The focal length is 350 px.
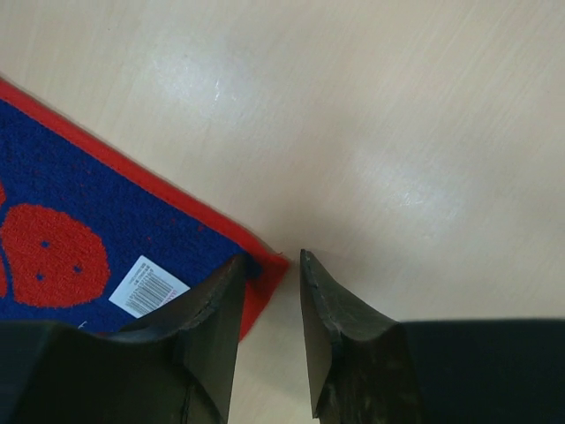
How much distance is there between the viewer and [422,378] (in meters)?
0.03

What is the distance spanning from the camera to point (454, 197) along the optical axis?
0.14 m

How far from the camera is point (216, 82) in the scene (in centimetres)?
13.8

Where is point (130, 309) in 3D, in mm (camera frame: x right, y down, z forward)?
(-74, 45, 166)

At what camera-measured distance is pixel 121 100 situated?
0.14 m

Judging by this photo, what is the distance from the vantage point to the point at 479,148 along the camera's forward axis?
0.435 feet

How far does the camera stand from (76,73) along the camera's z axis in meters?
0.14

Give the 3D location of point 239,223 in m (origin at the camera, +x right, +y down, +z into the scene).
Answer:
(-0.019, 0.004, 0.150)

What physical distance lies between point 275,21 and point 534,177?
116 millimetres

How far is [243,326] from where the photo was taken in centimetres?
16.1

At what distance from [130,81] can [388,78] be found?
0.338 feet

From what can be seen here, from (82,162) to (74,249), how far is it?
41mm

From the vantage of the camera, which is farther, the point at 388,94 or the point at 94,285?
the point at 94,285

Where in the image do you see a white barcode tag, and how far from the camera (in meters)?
(147,284), 0.161 meters

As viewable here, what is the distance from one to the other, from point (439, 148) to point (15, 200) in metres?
0.18

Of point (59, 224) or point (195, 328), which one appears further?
point (59, 224)

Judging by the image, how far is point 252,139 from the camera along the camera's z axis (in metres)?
0.14

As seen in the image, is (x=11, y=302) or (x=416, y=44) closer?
(x=416, y=44)
